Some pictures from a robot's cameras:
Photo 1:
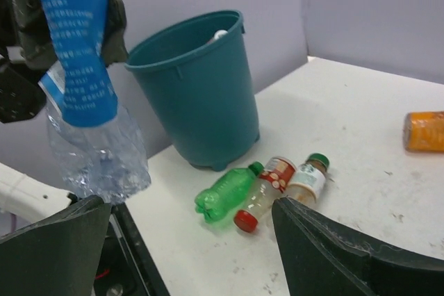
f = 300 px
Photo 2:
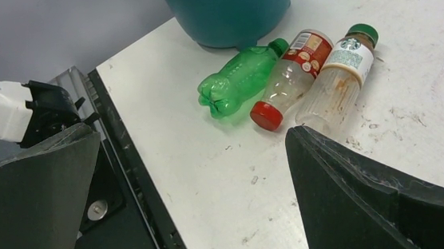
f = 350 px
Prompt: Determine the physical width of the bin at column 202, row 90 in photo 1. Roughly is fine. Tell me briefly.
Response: Looks like 20 cm.

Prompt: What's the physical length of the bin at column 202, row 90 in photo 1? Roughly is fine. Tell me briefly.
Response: 32 cm, roughly.

